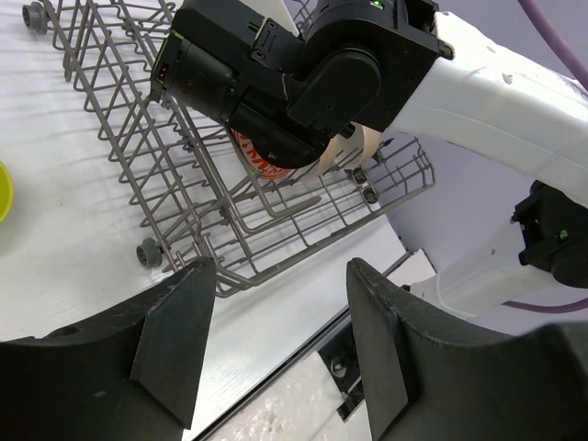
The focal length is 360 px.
What is the current distance between the fingertips and the lime-yellow bowl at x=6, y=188?
=> 33.2 centimeters
